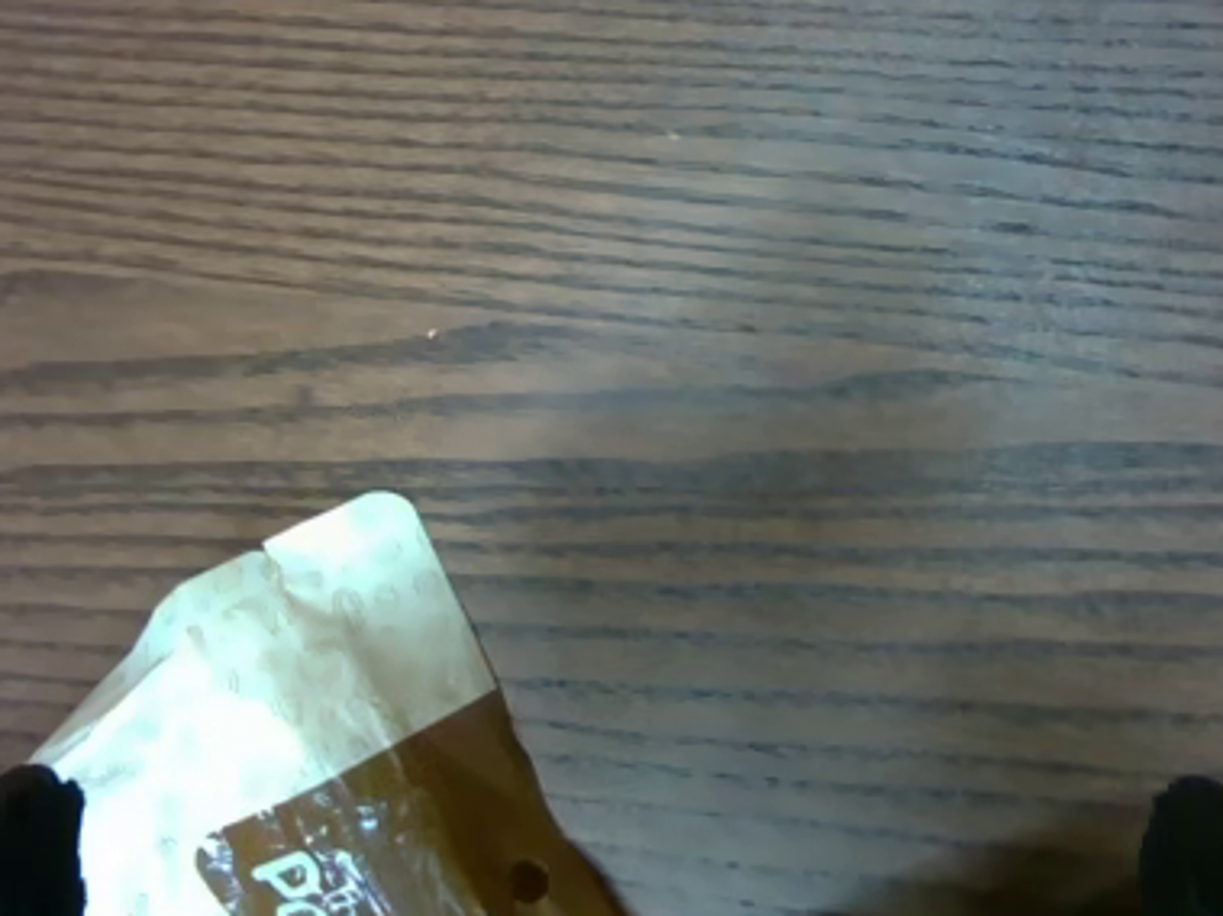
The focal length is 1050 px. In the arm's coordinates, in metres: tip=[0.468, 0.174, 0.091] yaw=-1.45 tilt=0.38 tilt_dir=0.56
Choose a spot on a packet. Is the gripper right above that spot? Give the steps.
Packet: pixel (340, 882)
Spot straight below the gripper: (733, 594)
Offset right in the image: about -0.068 m
Offset up in the image: about -0.050 m
Image right, in the arm's axes = (cos(yaw), sin(yaw)) = (cos(-1.45), sin(-1.45)) = (0.121, -0.993)
Image up, in the arm's axes = (-sin(yaw), cos(yaw)) = (0.993, 0.121)
Move = offset right * image right + offset up * image up = -0.068 * (0.121, -0.993) + (-0.050) * (0.993, 0.121) = (-0.058, 0.061) m
Target = tip + move = (0.468, 0.174) + (-0.058, 0.061) = (0.410, 0.235) m
Length of the move = sqrt((-0.058)^2 + 0.061^2) = 0.084 m
Lined up (within 0.02 m)? 0.084 >= 0.02, so no
